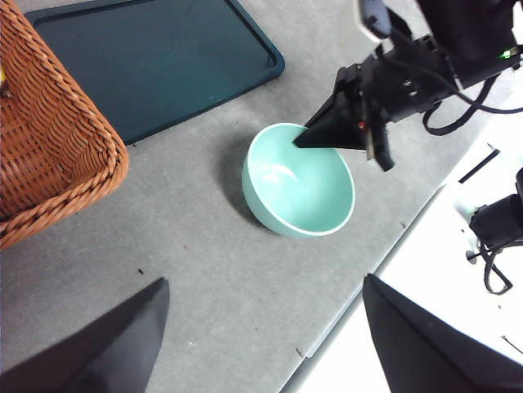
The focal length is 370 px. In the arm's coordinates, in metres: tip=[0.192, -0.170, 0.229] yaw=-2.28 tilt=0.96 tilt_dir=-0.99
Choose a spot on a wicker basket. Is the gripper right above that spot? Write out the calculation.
Wicker basket: at (64, 157)
Spot straight below the gripper: (169, 367)
Offset right in the image: about -0.110 m
Offset up in the image: about 0.150 m
Image right, in the arm's axes = (cos(yaw), sin(yaw)) = (cos(-2.28), sin(-2.28)) = (-0.651, -0.759)
Image up, in the arm's axes = (-sin(yaw), cos(yaw)) = (0.759, -0.651)
Move = offset right * image right + offset up * image up = -0.110 * (-0.651, -0.759) + 0.150 * (0.759, -0.651) = (0.185, -0.014) m
Goal = tip + move = (0.192, -0.170) + (0.185, -0.014) = (0.377, -0.184) m
Length of the move = sqrt(0.185^2 + (-0.014)^2) = 0.186 m
Lined up (within 0.02 m)? 0.186 >= 0.02, so no
